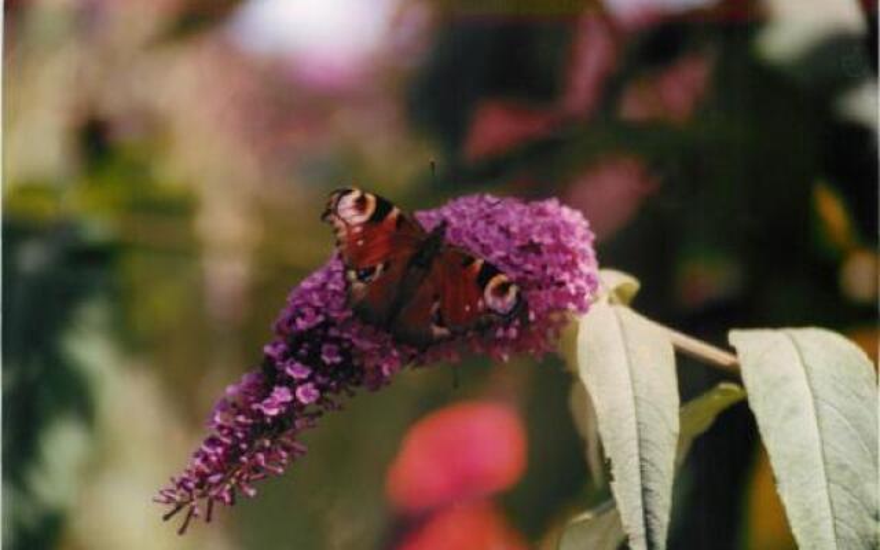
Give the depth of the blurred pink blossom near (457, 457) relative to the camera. The distance from the camera to the blurred pink blossom near (457, 457) is 99.4 centimeters.
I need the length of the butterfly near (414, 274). The true length of the butterfly near (414, 274), not its pixel size, is 5.3 centimeters.
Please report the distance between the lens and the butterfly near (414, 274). The distance from the camera to the butterfly near (414, 274) comes out to 62.4 centimeters.
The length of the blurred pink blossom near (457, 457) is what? The longest measurement of the blurred pink blossom near (457, 457) is around 6.3 centimeters.
